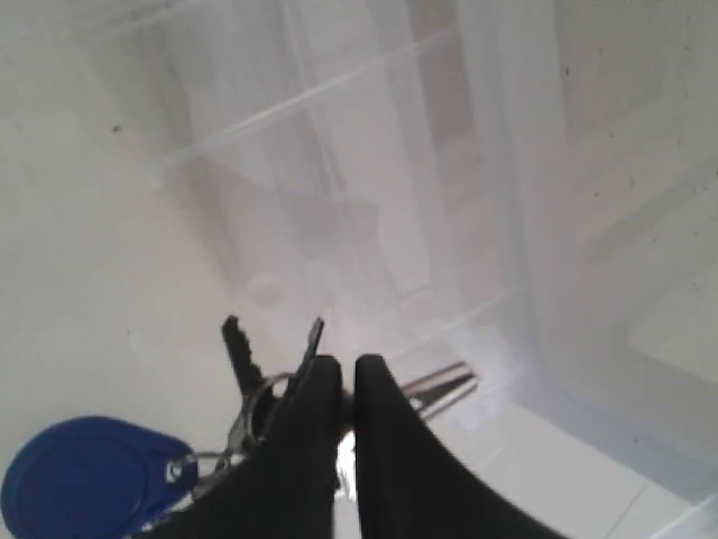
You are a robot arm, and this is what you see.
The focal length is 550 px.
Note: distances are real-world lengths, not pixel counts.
range pixel (450, 64) to pixel (340, 166):
4 inches
distant one of pixel (206, 376), pixel (511, 111):
pixel (511, 111)
d_depth(pixel (571, 472), pixel (89, 340)):
10 inches
estimated depth of pixel (106, 336):
10 inches
Distance (pixel (89, 340), pixel (571, 472)):
17 inches
depth reading for pixel (450, 64):
13 inches
